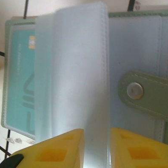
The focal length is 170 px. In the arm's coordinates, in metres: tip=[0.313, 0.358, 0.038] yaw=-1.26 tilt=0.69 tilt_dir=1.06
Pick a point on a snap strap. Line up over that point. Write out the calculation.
Snap strap: pixel (157, 96)
Going straight down, the gripper lands at: (100, 134)
Gap right in the image ≈ 0.029 m
Gap up in the image ≈ 0.021 m
Image right, in the arm's axes = (cos(yaw), sin(yaw)) = (cos(-1.26), sin(-1.26)) = (0.306, -0.952)
Image up, in the arm's axes = (-sin(yaw), cos(yaw)) = (0.952, 0.306)
Move = gap right * image right + gap up * image up = 0.029 * (0.306, -0.952) + 0.021 * (0.952, 0.306) = (0.029, -0.021) m
Target = tip + move = (0.313, 0.358) + (0.029, -0.021) = (0.342, 0.337) m
Length of the move = sqrt(0.029^2 + (-0.021)^2) = 0.036 m
Already lined up (within 0.02 m)? 0.036 >= 0.02, so no
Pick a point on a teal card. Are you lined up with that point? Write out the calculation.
Teal card: pixel (19, 86)
Going straight down, the gripper lands at: (100, 134)
Gap right in the image ≈ -0.084 m
Gap up in the image ≈ 0.026 m
Image right, in the arm's axes = (cos(yaw), sin(yaw)) = (cos(-1.26), sin(-1.26)) = (0.306, -0.952)
Image up, in the arm's axes = (-sin(yaw), cos(yaw)) = (0.952, 0.306)
Move = gap right * image right + gap up * image up = -0.084 * (0.306, -0.952) + 0.026 * (0.952, 0.306) = (-0.001, 0.088) m
Target = tip + move = (0.313, 0.358) + (-0.001, 0.088) = (0.312, 0.446) m
Length of the move = sqrt((-0.001)^2 + 0.088^2) = 0.088 m
Lined up (within 0.02 m)? 0.088 >= 0.02, so no
